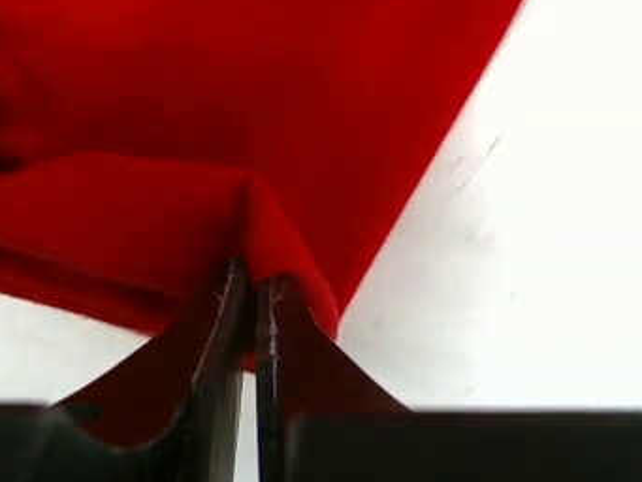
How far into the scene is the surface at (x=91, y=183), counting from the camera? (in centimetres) About 14.7 cm.
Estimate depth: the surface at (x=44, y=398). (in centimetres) About 22.5 cm.
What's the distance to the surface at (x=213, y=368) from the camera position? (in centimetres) About 9.4 cm.
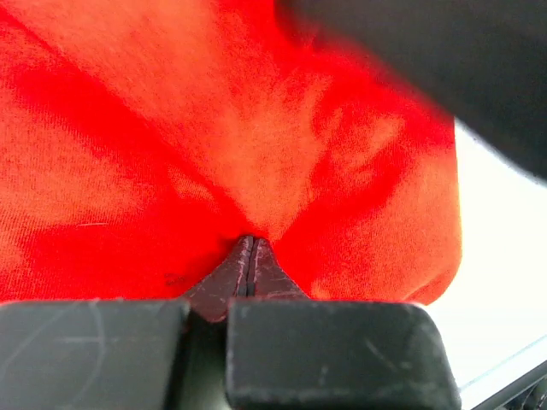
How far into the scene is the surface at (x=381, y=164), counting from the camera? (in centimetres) About 15.3 cm.
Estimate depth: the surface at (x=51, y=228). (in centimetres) About 11.7 cm.
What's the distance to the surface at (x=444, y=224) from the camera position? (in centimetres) About 16.5 cm.
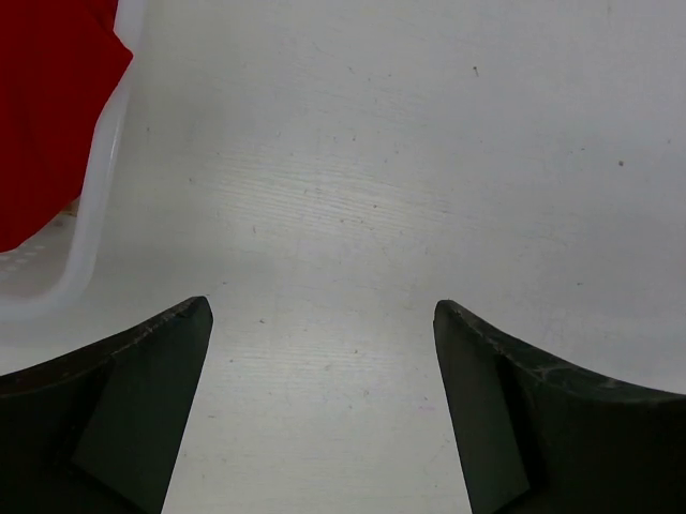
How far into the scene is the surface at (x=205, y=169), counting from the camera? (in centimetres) About 34.6 cm.
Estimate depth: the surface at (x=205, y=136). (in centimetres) About 34.3 cm.
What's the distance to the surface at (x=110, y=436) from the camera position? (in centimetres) About 8.7 cm.
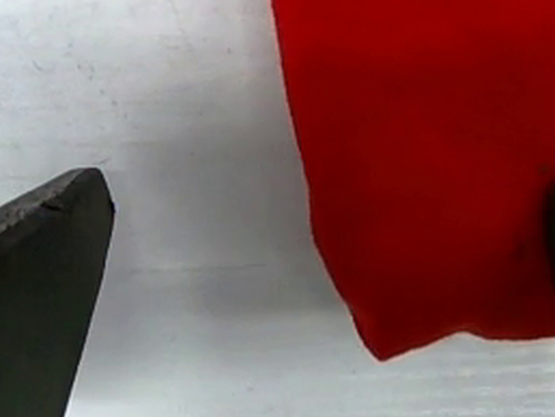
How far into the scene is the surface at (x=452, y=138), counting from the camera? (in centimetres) About 14.4 cm.
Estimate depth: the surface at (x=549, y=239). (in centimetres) About 14.5 cm.
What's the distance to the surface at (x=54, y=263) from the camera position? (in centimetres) About 13.3 cm.
